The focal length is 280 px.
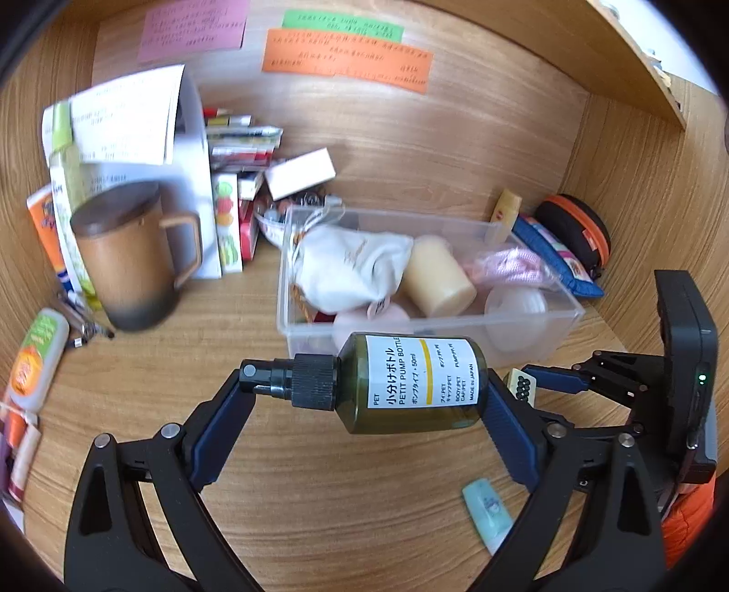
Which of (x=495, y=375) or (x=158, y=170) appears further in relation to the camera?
(x=158, y=170)

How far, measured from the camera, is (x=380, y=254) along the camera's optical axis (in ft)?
0.67

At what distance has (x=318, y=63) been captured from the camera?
0.25 metres

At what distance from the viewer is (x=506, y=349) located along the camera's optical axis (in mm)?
216

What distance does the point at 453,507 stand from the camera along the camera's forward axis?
140 mm

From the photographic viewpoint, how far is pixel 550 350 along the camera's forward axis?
0.24 m

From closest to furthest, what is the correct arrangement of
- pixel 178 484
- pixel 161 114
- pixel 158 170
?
1. pixel 178 484
2. pixel 161 114
3. pixel 158 170

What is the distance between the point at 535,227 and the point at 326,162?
1.100ft

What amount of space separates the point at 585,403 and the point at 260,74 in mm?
528

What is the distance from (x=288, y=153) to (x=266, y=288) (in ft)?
0.60

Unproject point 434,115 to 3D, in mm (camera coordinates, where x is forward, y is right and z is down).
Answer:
(321, 97, -247)

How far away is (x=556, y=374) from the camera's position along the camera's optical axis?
174 millimetres

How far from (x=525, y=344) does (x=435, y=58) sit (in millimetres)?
362

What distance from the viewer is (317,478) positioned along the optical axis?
0.488 feet

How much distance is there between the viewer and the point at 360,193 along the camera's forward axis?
0.38m

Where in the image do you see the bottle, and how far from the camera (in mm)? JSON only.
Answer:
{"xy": [410, 385], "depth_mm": 91}

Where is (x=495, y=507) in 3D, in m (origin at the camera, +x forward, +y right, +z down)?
(0.128, 0.085, 0.138)

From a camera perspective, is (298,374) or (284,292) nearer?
(298,374)
